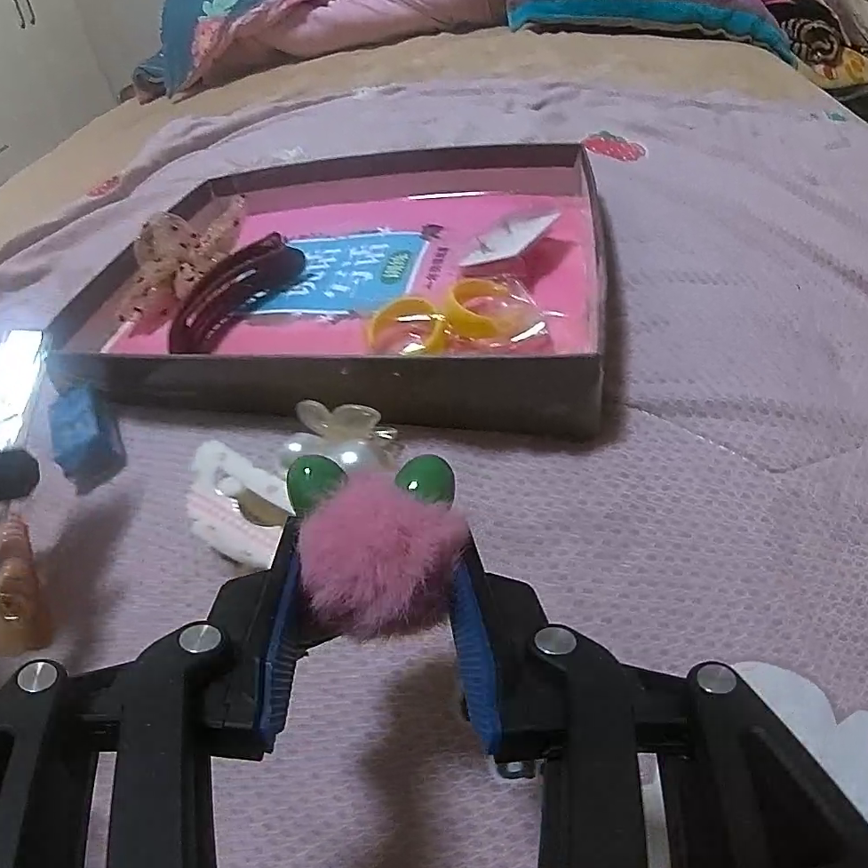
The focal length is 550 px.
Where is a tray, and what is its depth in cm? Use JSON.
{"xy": [346, 395], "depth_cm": 21.6}
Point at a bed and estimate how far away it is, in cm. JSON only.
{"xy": [782, 440], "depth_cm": 16.6}
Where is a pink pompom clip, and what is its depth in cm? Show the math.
Location: (378, 564)
Endpoints: (297, 530), (450, 579)
Size in the image = sqrt((450 - 297)^2 + (579 - 530)^2) = 161 px
Actual size ≈ 3.1 cm
Depth = focal length * actual size / size in the image = 550 * 3.1 / 161 = 10.6 cm
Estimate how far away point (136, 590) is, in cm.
19.2
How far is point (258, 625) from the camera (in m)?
0.082
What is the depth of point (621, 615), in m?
0.146
